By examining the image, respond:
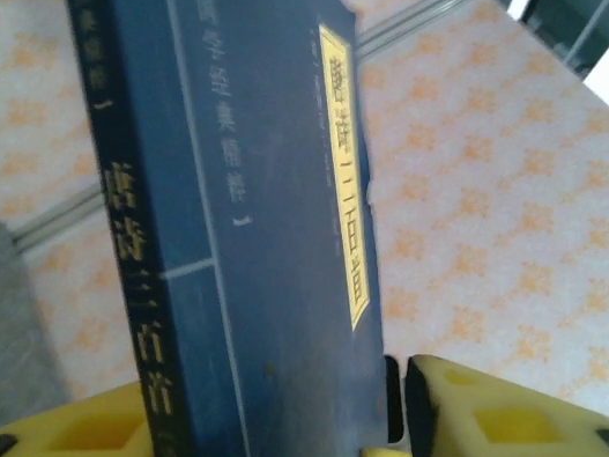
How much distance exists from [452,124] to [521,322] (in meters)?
0.312

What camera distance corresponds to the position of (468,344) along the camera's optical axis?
0.617 meters

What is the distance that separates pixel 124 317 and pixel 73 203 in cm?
21.3

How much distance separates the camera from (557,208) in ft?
2.140

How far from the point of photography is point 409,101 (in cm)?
72.9

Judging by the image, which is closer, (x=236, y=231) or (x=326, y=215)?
(x=236, y=231)

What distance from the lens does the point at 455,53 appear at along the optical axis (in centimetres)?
74.5

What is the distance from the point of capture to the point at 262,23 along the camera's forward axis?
76mm

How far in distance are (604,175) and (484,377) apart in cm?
71.9

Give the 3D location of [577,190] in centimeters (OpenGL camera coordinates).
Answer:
(40.0, 5.6, -65.7)

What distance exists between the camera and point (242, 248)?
68mm

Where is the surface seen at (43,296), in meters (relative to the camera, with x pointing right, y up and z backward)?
(-0.426, -0.111, -0.743)

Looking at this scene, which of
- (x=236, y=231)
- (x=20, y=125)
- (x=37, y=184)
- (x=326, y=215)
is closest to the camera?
(x=236, y=231)

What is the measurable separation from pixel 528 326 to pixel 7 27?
2.370ft

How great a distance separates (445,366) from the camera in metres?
0.085

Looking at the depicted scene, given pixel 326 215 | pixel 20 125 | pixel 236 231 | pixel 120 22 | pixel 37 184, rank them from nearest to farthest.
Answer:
pixel 120 22
pixel 236 231
pixel 326 215
pixel 20 125
pixel 37 184

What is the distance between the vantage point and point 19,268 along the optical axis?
68.3cm

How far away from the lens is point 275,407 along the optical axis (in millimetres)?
76

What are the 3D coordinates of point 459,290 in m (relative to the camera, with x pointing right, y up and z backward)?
(0.217, -0.087, -0.638)

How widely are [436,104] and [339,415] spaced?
68.6 cm

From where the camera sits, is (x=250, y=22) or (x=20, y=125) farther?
(x=20, y=125)

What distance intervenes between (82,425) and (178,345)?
33 mm

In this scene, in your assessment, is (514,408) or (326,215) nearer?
(514,408)
